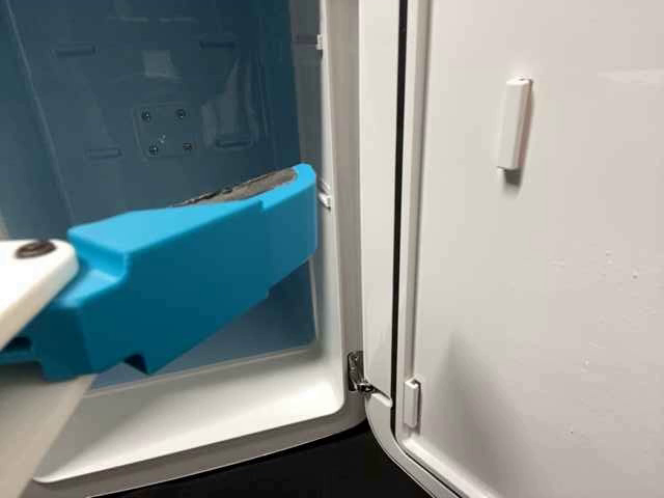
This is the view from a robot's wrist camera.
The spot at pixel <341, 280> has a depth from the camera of 29.2cm.
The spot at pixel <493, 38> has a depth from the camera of 17.8cm.
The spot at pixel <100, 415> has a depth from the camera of 34.6cm.
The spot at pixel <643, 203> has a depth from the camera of 15.6cm.
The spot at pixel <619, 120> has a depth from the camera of 15.4cm.
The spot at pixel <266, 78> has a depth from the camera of 40.9cm.
